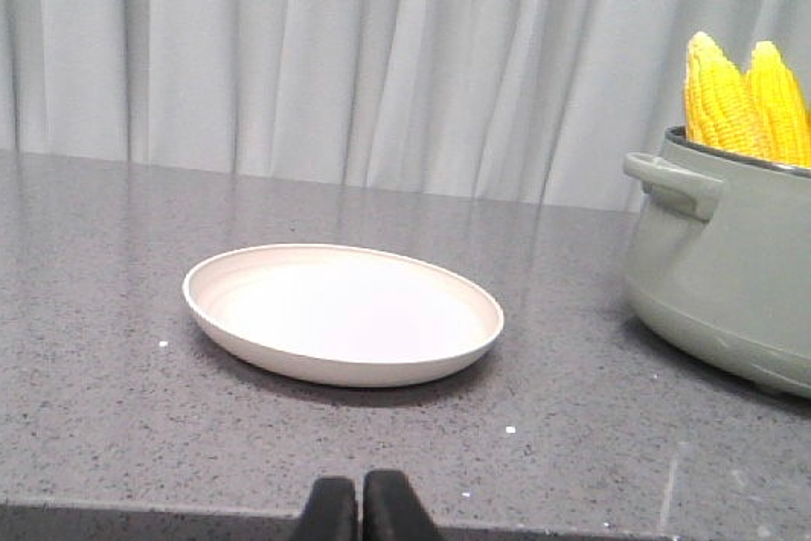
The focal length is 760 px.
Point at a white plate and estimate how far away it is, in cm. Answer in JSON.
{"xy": [326, 313], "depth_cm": 48.8}
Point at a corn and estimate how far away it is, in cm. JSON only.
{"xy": [773, 87], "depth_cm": 55.3}
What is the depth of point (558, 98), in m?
0.880
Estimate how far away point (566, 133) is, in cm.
88.6
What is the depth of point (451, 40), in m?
0.849
